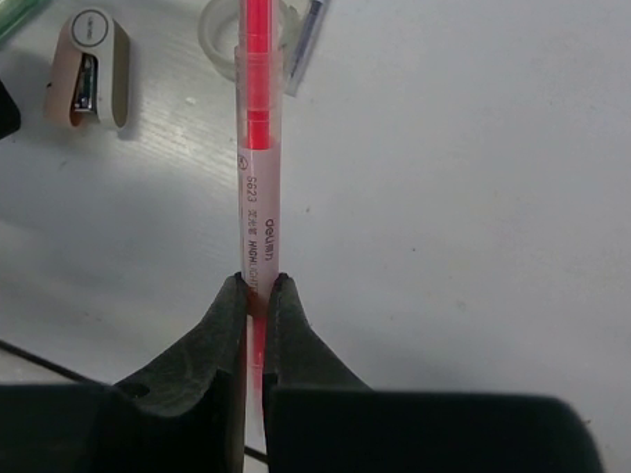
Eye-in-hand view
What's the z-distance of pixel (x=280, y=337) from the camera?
around 9.9 cm
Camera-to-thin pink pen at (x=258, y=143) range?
around 11.9 cm
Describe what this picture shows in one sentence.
A black gripper holds a pink highlighter above a pale tabletop, with a small stapler, a roll of clear tape and a few other items near the top left.
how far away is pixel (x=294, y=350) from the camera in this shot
around 9.4 cm
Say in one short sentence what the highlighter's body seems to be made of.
It seems to be made of plastic.
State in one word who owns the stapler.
Unknown
